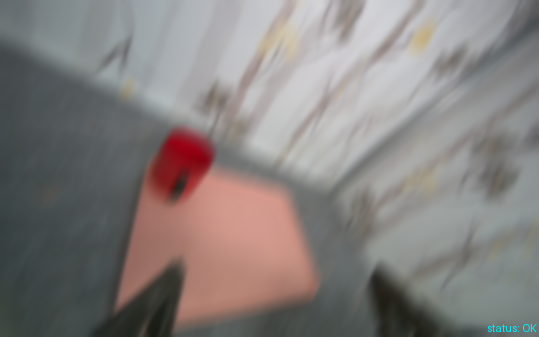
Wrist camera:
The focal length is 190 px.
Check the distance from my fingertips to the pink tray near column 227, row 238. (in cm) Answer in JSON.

{"estimate_cm": 30.2}

